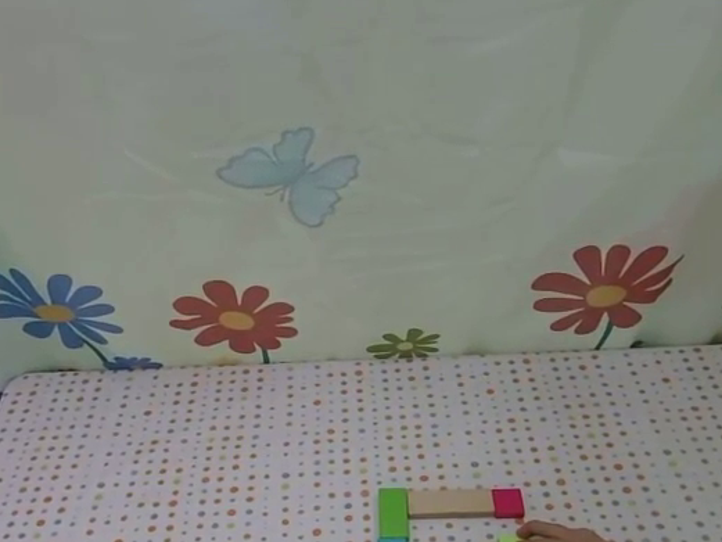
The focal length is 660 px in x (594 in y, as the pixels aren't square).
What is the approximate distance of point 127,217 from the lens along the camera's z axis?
0.652 m

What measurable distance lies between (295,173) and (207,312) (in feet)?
0.829

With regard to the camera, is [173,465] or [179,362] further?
[179,362]

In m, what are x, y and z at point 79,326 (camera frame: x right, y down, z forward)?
(-0.344, 0.076, 0.797)

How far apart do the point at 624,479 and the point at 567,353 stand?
195 mm

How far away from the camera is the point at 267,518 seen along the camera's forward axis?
691 mm

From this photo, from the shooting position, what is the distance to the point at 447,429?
0.762 m

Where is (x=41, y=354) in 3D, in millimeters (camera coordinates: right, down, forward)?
(-417, 121, 845)

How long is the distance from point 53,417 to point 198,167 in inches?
17.99

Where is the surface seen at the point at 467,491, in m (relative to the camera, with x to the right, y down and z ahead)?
(0.116, 0.267, 0.695)

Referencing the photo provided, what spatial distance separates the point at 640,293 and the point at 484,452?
265 millimetres

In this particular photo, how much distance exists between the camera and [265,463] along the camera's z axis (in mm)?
747

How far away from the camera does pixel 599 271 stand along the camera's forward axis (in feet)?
2.357

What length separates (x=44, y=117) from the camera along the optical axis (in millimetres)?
563

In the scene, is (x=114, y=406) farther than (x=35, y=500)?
Yes

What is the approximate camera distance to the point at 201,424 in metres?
0.800

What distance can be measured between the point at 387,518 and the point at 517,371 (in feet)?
0.893

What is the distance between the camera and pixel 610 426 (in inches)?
29.34

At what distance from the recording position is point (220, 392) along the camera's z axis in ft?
2.736

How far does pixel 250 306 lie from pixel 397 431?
23.9 centimetres
